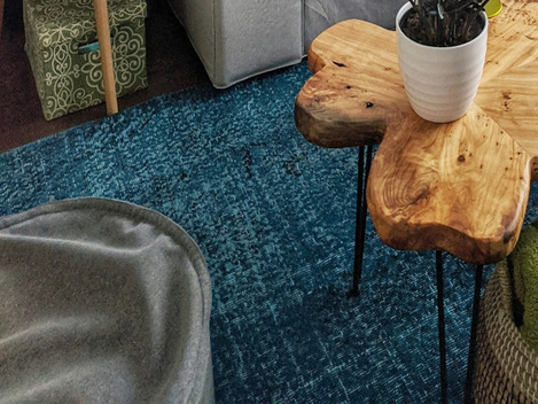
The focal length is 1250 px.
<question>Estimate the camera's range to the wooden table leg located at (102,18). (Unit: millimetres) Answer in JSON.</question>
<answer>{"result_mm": 2560}</answer>
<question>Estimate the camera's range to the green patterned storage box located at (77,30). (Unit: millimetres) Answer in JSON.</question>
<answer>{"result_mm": 2599}</answer>
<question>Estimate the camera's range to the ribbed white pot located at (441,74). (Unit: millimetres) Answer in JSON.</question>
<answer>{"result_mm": 1898}</answer>
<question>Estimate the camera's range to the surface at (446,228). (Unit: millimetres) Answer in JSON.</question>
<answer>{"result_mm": 1838}</answer>
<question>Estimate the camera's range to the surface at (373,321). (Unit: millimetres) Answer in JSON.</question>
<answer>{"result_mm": 2313}</answer>
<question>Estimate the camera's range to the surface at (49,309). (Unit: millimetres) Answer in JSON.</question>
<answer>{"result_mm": 1910}</answer>
